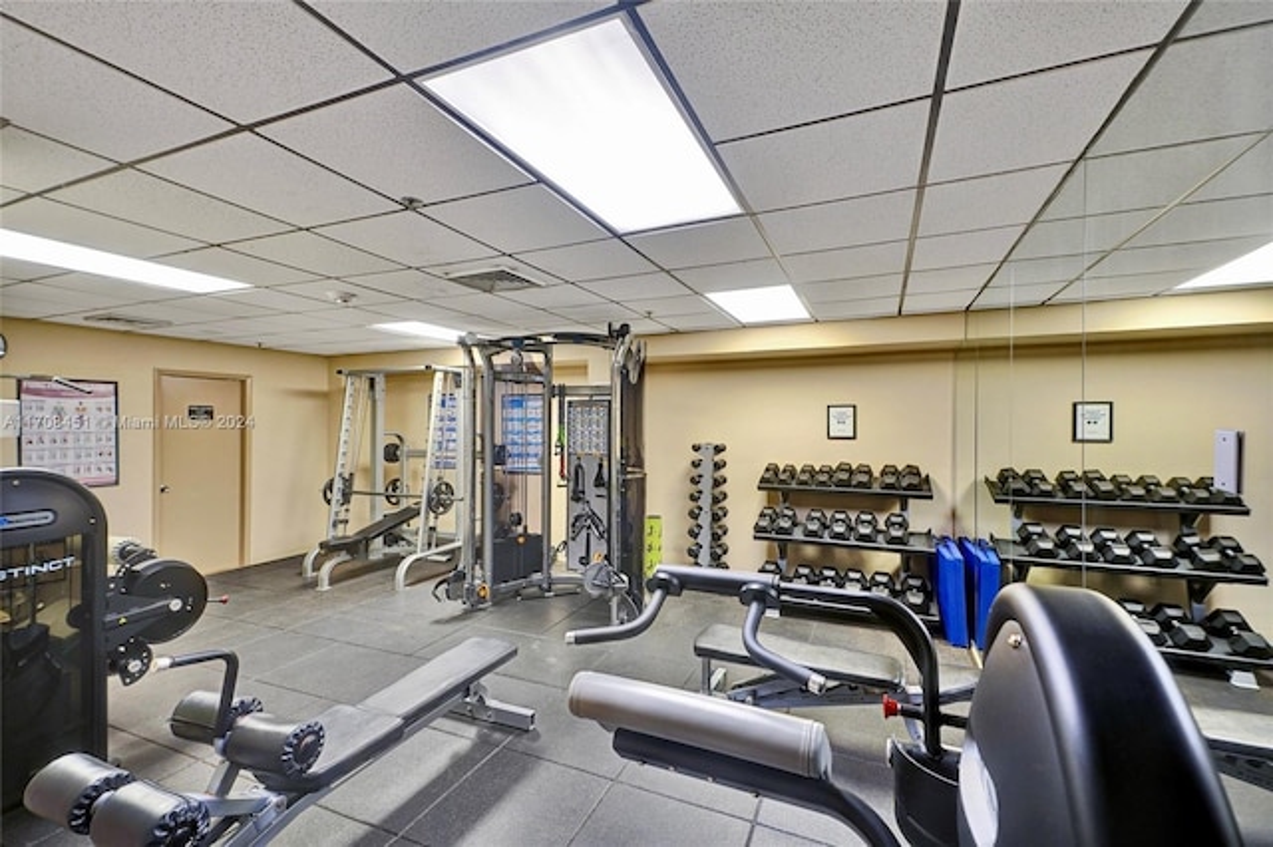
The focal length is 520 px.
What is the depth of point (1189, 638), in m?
2.949
